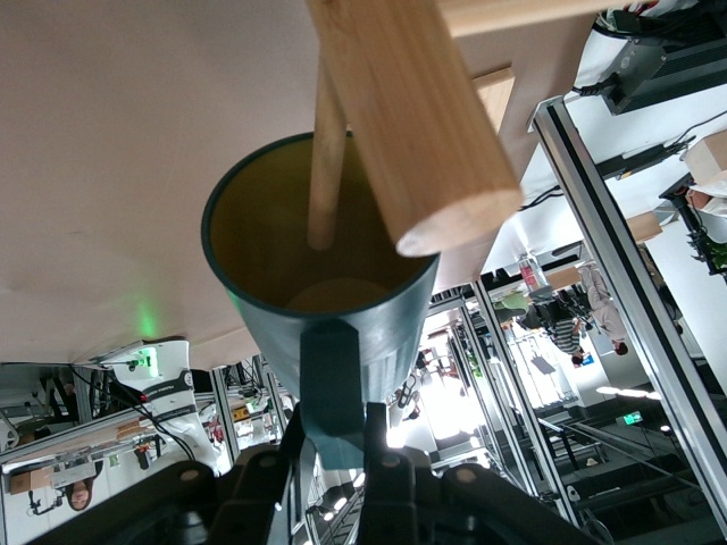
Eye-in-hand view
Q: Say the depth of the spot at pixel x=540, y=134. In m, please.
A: 0.650 meters.
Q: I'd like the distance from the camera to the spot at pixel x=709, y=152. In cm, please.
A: 104.6 centimeters.
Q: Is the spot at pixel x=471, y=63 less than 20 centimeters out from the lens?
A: No.
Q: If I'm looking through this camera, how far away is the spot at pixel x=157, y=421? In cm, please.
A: 113.0 centimeters.
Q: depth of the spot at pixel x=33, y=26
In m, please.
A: 0.310 meters.
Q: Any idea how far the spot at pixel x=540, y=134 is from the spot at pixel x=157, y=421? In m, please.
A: 1.101 meters.
